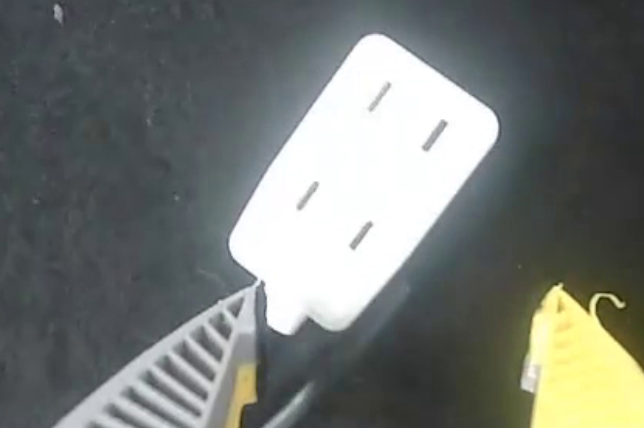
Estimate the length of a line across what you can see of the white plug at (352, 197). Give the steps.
True size ≈ 3.2 cm
Edges: (283, 147), (416, 244)
Size in the image = √((416 − 283)² + (244 − 147)²) = 165 px
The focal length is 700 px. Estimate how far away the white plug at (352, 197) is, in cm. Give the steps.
Depth = focal length × true size / size in the image = 700 × 3.2 / 165 = 13.6 cm
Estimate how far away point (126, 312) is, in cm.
14.7
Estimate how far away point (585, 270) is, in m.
0.14
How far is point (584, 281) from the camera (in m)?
0.14
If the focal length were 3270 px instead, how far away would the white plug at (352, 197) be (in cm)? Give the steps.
Depth = focal length × true size / size in the image = 3270 × 3.2 / 165 = 63.4 cm
